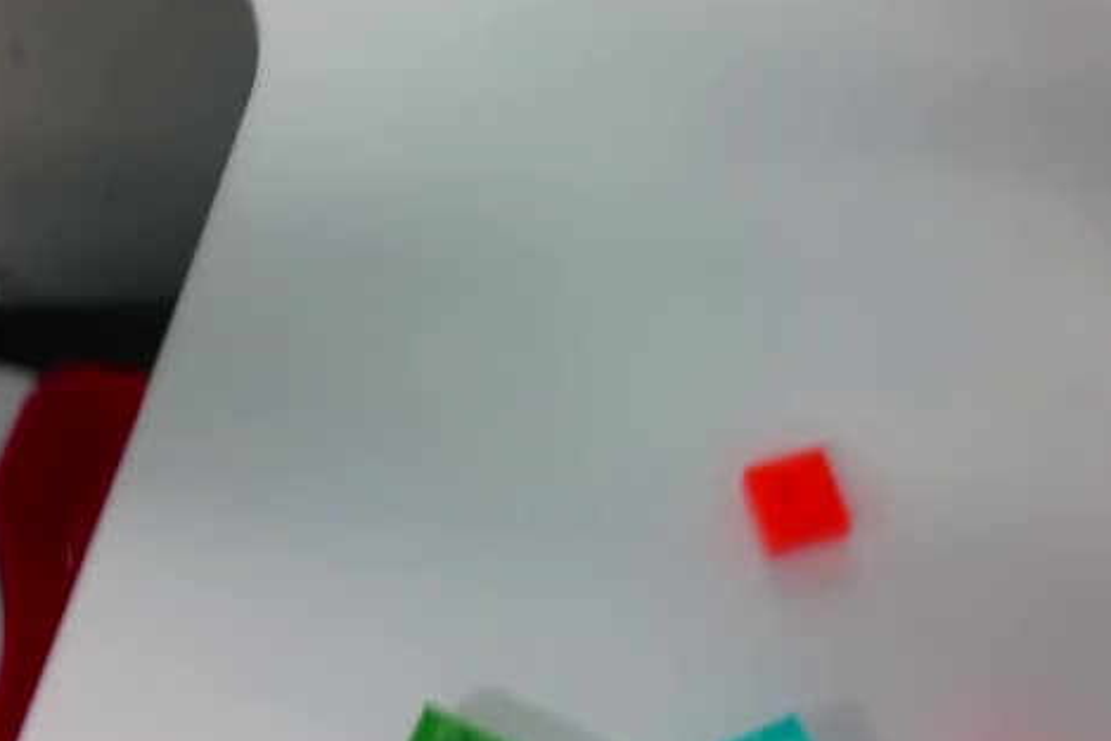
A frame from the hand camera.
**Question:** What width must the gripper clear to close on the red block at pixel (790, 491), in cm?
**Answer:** 1.6 cm.

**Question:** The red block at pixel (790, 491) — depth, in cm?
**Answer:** 26.6 cm.

